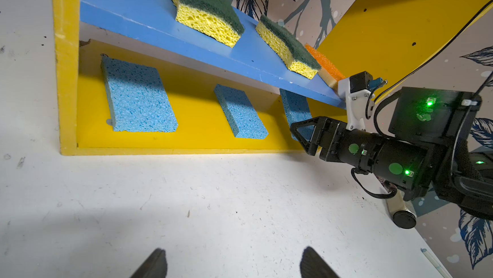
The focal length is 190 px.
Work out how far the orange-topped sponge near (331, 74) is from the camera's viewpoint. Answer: 35.9 cm.
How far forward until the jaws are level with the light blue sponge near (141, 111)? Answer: 17.5 cm.
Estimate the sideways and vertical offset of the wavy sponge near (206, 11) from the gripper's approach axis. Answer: Left by 2.1 cm, then up by 11.0 cm.
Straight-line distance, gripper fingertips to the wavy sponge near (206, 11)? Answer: 17.8 cm.
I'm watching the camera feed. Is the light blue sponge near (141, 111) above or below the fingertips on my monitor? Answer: Above.
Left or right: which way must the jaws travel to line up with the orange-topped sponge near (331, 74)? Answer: Right.
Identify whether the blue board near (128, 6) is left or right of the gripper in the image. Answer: Left.
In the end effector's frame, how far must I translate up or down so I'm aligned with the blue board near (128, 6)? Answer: Up by 10.9 cm.
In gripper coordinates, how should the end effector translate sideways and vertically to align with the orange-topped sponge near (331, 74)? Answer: Right by 18.9 cm, then up by 3.8 cm.
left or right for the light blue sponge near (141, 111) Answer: Left.
